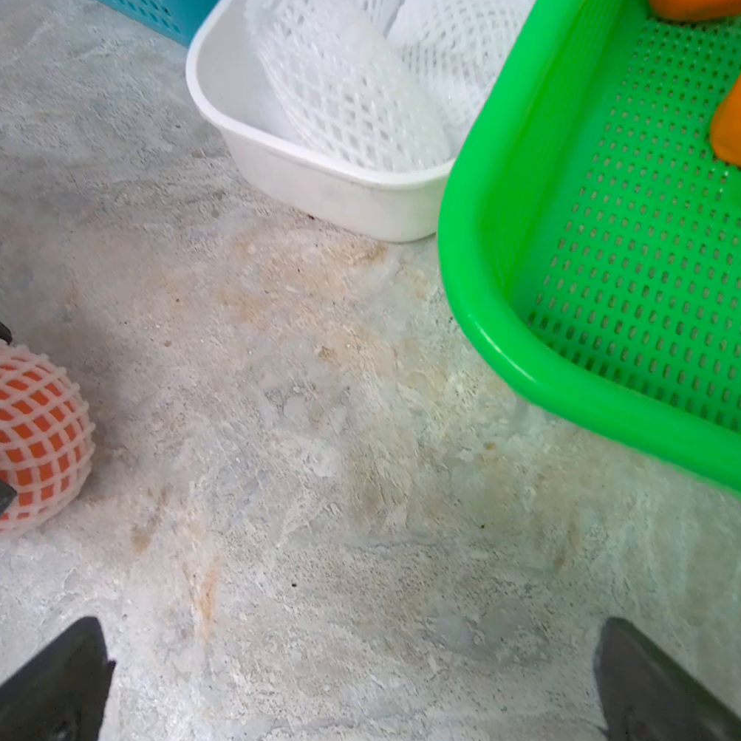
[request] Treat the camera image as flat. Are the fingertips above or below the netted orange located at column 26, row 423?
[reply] below
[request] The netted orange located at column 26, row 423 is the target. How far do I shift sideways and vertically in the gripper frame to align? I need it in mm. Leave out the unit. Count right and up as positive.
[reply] [-136, -30]
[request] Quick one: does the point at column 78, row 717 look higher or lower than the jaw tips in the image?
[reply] lower
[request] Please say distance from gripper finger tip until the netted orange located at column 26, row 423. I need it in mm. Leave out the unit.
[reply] 179
